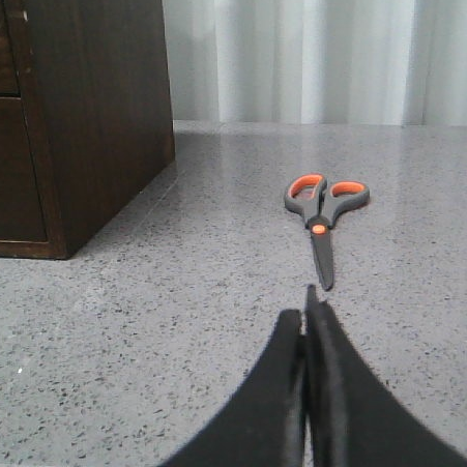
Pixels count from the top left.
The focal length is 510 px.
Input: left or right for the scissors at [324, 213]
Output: Right
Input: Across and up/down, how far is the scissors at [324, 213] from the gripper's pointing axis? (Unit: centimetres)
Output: Right 1.6 cm, down 8.5 cm
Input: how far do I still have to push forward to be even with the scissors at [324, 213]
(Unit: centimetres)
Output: 30.0 cm
